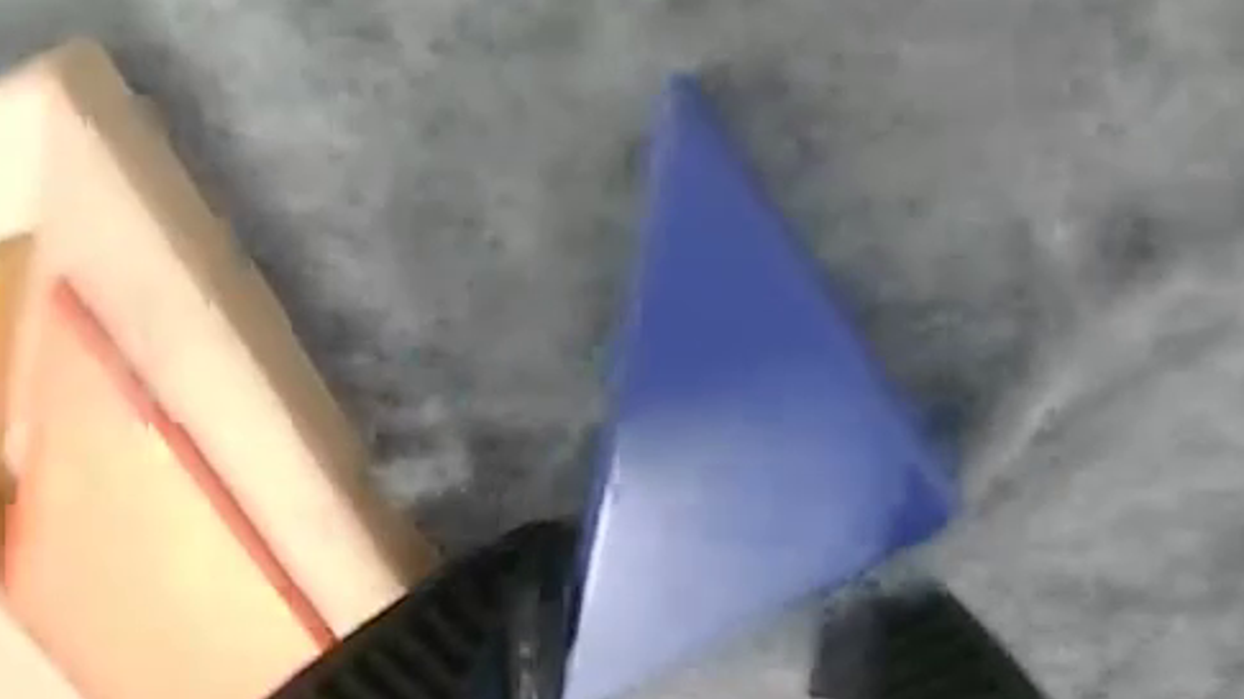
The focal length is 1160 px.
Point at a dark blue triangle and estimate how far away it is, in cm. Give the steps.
Location: (748, 408)
Edge pixels: (606, 397), (949, 484)
Apparent size = √((949 − 606)² + (484 − 397)²) = 354 px
Real size ≈ 3.3 cm
Distance from the camera = focal length × real size / apparent size = 1160 × 3.3 / 354 = 10.8 cm
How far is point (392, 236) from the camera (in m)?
0.11
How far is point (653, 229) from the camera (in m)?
0.10
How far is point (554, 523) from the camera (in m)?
0.12
